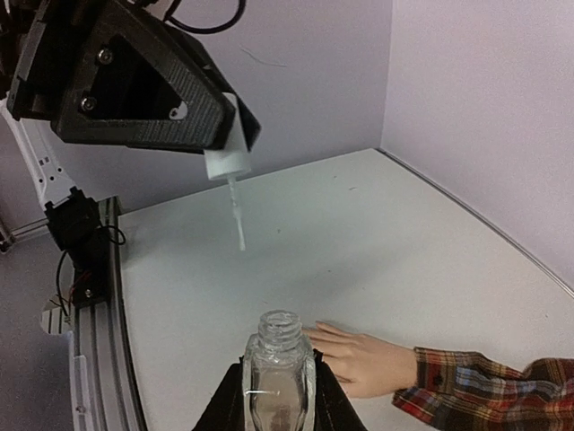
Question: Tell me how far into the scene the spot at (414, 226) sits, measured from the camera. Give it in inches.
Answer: 22.8 in

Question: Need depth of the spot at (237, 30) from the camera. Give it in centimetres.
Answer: 56.2 cm

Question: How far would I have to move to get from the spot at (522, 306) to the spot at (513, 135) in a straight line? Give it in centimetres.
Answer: 34.0 cm

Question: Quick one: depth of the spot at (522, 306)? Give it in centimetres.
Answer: 39.7 cm

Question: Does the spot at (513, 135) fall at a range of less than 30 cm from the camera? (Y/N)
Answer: N

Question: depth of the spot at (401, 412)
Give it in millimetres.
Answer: 299 mm

